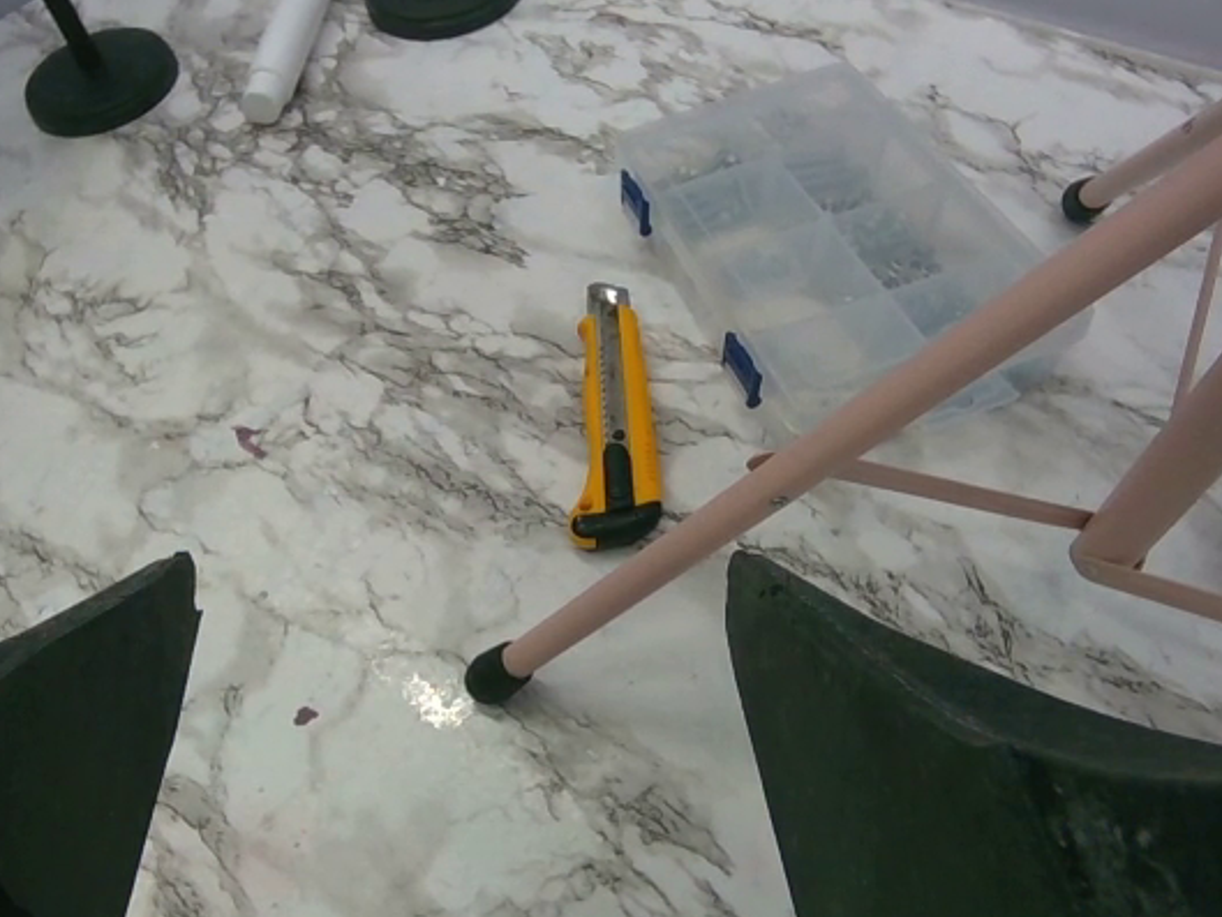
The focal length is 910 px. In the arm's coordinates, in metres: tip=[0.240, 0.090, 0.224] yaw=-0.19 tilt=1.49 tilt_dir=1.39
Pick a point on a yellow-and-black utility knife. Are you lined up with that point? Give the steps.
Yellow-and-black utility knife: pixel (615, 511)
Spot straight below the gripper: (557, 858)
Error right in the picture ~ 0.031 m
Error up in the picture ~ 0.129 m
Picture right, in the arm's axes = (cos(yaw), sin(yaw)) = (cos(-0.19), sin(-0.19)) = (0.982, -0.189)
Picture up, in the arm's axes = (-sin(yaw), cos(yaw)) = (0.189, 0.982)
Move = error right * picture right + error up * picture up = 0.031 * (0.982, -0.189) + 0.129 * (0.189, 0.982) = (0.055, 0.121) m
Goal = tip + move = (0.240, 0.090) + (0.055, 0.121) = (0.295, 0.211) m
Distance to move = sqrt(0.055**2 + 0.121**2) = 0.133 m
Lined up (within 0.02 m)? 0.133 >= 0.02, so no
